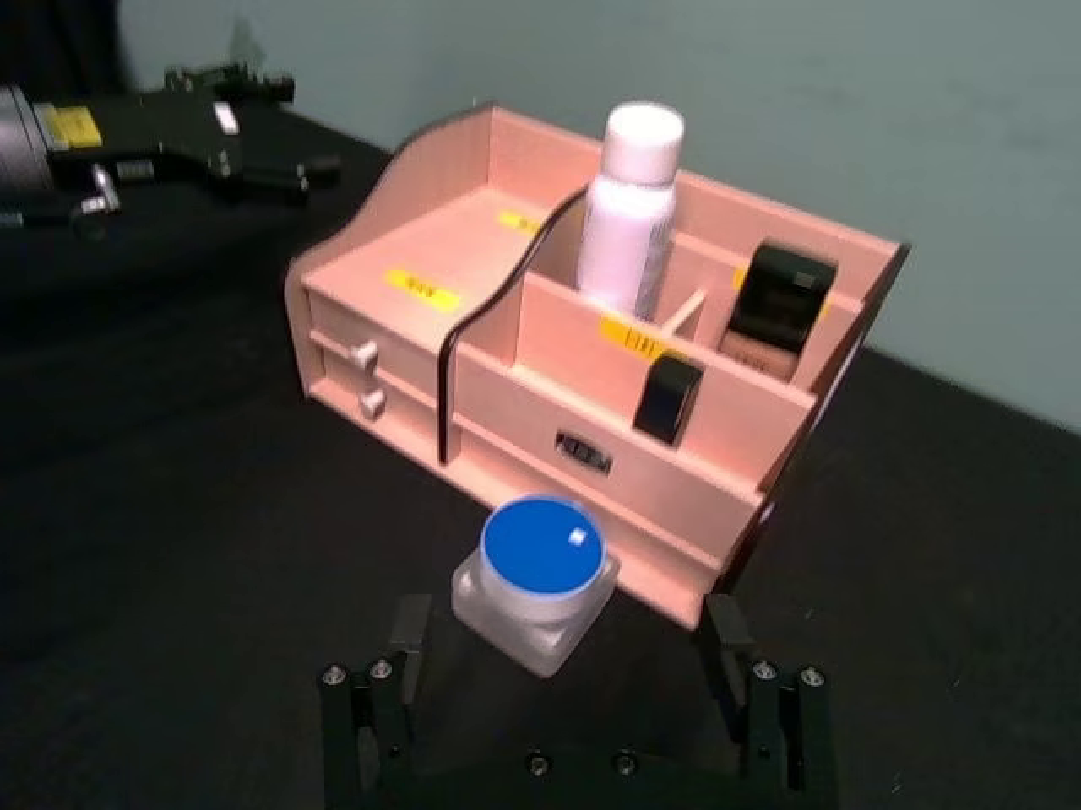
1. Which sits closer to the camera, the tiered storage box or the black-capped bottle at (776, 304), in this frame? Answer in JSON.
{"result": "black-capped bottle"}
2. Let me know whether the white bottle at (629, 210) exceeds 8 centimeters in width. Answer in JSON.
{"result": false}
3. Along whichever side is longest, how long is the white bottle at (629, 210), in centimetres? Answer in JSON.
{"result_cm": 9.8}
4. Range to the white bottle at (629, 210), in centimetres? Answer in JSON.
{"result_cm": 30.6}
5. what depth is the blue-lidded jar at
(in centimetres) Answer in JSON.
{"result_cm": 27.1}
